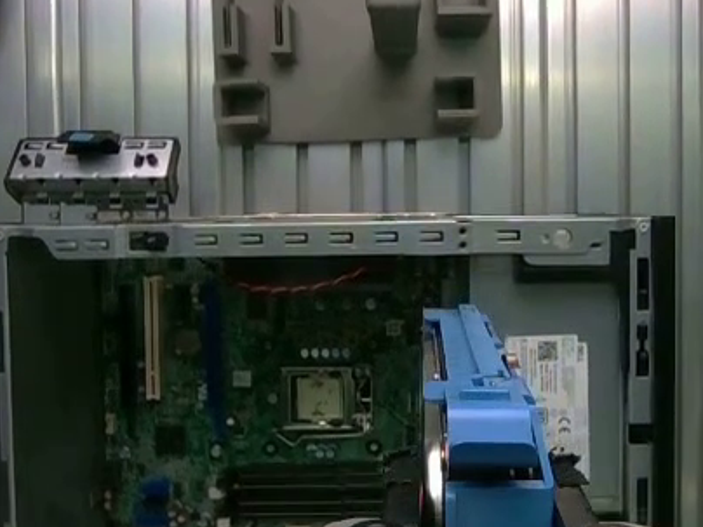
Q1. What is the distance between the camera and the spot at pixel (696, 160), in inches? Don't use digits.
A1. Nineteen inches

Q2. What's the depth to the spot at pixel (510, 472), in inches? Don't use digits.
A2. Five inches

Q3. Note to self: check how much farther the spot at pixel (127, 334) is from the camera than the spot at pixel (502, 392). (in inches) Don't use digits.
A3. Fourteen inches

